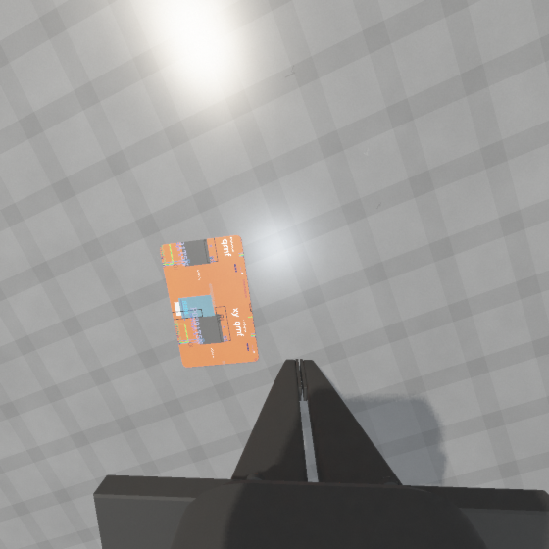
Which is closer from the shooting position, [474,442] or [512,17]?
[512,17]

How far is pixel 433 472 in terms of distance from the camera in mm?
168

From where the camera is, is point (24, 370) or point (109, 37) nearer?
point (109, 37)

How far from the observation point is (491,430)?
0.161 m

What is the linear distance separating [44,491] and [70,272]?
18.7 centimetres

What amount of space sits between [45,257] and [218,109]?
15.0 centimetres

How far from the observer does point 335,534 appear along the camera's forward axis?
4.6cm

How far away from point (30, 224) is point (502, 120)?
0.963ft

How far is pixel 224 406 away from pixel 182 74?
21.4cm

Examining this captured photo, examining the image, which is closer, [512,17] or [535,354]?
[512,17]

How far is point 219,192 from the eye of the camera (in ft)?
0.479

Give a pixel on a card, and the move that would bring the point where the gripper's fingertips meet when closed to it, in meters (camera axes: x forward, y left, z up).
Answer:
(210,301), offset (0.011, 0.058, 0.038)

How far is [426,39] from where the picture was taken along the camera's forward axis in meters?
0.127

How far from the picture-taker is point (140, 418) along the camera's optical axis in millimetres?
175

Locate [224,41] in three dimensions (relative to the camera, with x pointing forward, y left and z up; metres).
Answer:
(0.133, 0.028, 0.131)

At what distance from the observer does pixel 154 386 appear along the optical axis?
17.0 cm

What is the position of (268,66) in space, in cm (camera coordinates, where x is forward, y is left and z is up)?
(13.3, 0.4, 11.8)

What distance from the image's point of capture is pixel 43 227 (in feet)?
0.512
